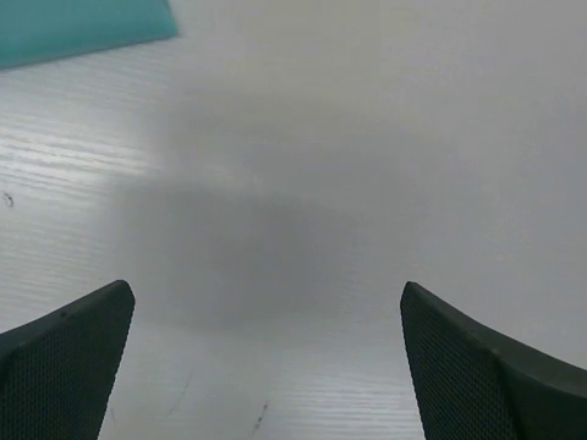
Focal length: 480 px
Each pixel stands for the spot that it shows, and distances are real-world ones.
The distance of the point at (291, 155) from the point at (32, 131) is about 142 mm.
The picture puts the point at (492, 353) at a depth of 89 mm.
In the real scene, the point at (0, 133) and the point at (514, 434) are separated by 269 mm, point to point.
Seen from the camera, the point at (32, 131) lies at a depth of 253 mm.
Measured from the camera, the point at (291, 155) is 288 mm away.
